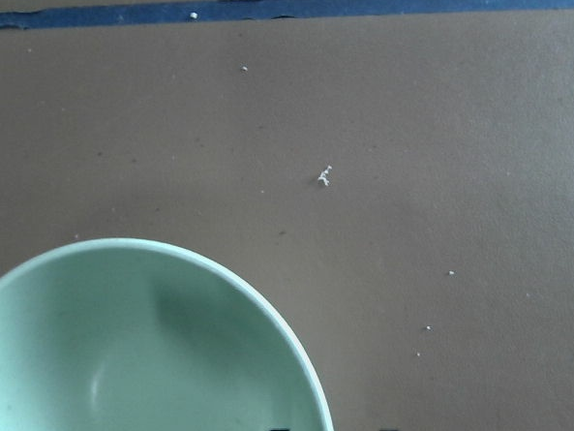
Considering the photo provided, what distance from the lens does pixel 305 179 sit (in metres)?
0.195

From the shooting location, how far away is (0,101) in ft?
0.704

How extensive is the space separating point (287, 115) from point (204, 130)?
0.123 feet

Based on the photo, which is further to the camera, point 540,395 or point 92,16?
point 92,16

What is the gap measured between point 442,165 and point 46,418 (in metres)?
0.190

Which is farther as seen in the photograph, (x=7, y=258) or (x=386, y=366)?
(x=7, y=258)

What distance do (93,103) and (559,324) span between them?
224 mm

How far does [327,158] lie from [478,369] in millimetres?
108

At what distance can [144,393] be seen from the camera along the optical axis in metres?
0.191

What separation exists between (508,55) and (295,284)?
133mm

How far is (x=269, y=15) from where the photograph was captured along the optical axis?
0.202 meters

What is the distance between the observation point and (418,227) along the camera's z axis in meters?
0.188

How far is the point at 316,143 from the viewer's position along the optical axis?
196 millimetres

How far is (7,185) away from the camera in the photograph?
211 millimetres

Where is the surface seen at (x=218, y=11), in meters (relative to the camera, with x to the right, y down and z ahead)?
(-0.031, -0.093, 0.205)

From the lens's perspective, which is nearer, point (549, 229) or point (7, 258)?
point (549, 229)

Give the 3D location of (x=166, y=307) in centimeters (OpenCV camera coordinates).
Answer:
(-4.8, 3.7, 18.2)

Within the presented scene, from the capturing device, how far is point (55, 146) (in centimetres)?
20.9

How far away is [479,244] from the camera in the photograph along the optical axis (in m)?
0.185

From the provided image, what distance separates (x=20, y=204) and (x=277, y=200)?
0.393 ft

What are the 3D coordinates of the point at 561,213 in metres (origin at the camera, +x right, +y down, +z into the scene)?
(0.113, -0.001, 0.182)
